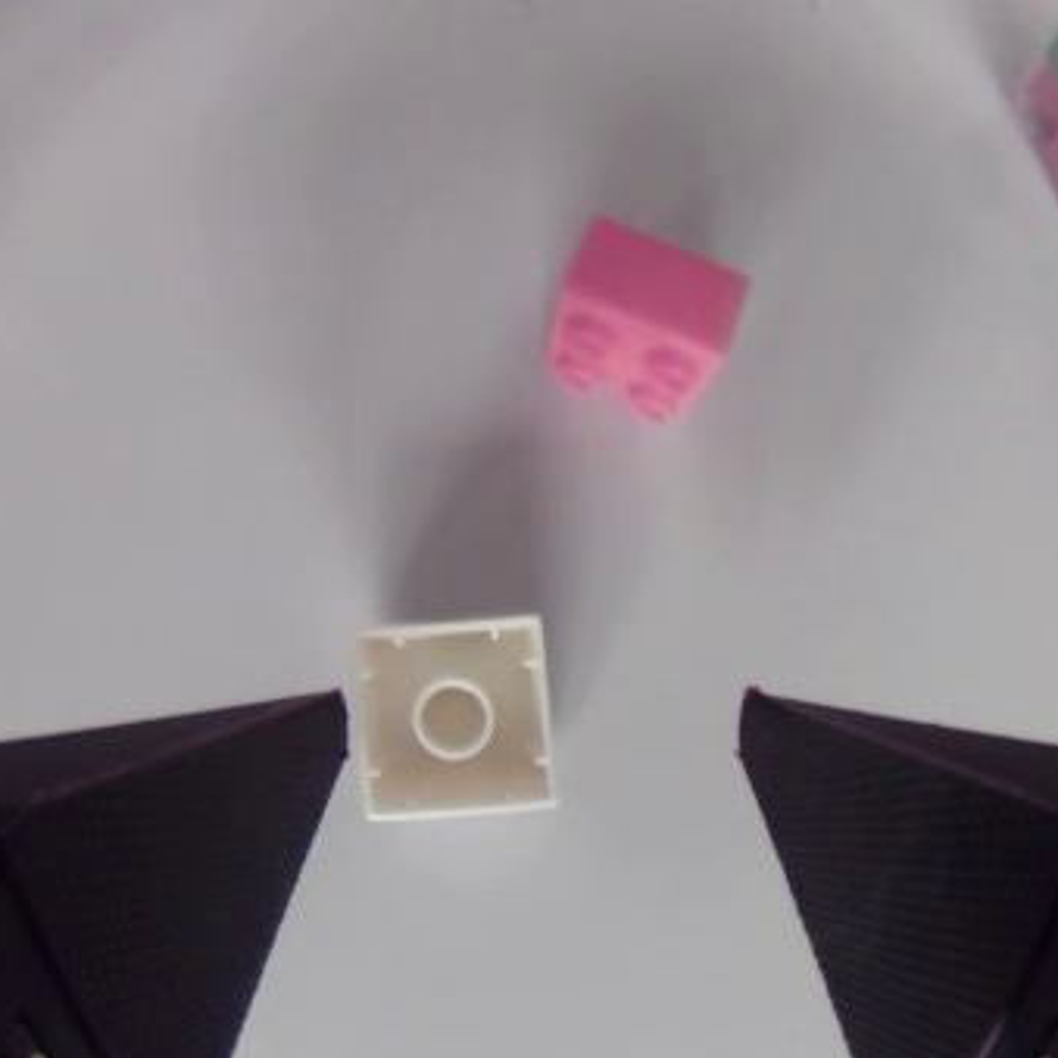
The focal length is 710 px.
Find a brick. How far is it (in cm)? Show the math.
Pixel: (647, 313)
Edge pixels: (562, 290), (726, 359)
Apparent size = √((726 - 562)² + (359 - 290)²) = 178 px
Physical size ≈ 3.1 cm
Depth = focal length · physical size / apparent size = 710 · 3.1 / 178 = 12.4 cm
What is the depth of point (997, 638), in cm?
14.7
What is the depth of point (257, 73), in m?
0.16
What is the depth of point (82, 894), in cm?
4.4
